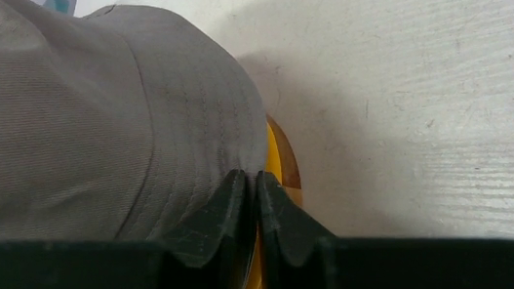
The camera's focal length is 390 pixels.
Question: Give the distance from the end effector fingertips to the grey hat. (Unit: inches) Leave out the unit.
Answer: 2.2

